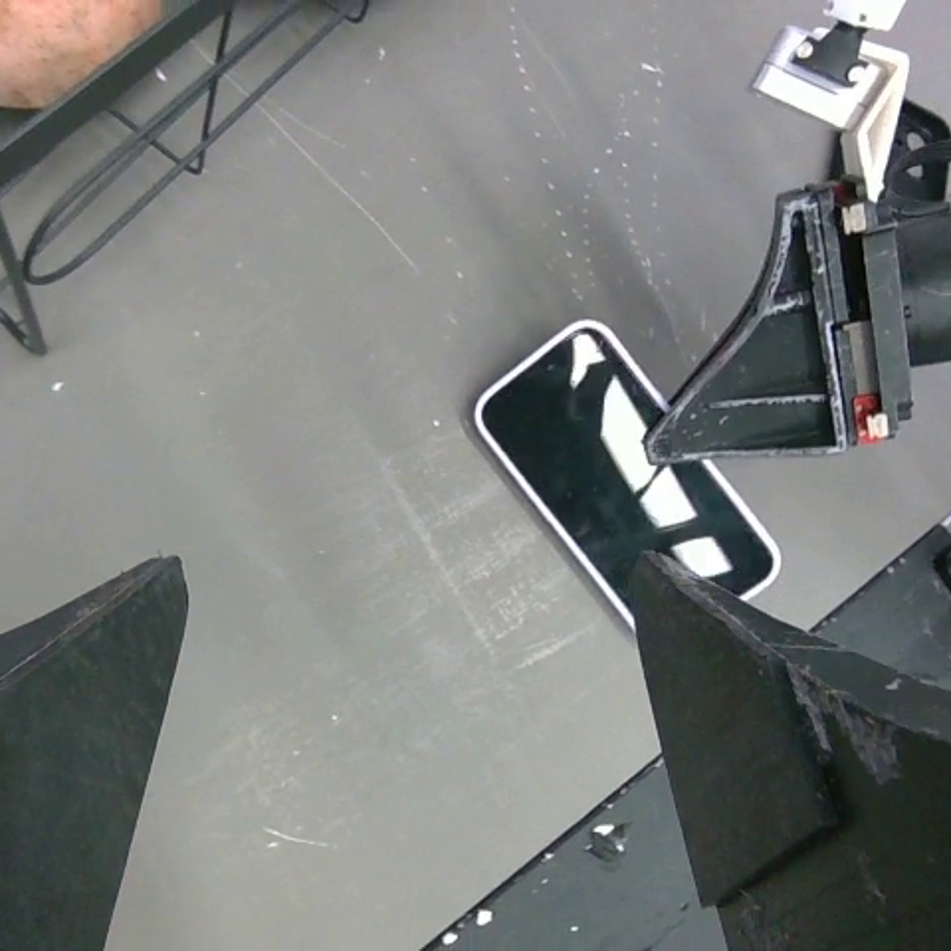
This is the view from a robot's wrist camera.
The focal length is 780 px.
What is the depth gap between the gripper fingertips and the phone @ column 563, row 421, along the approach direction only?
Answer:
18 centimetres forward.
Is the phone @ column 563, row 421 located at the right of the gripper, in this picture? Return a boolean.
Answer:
true
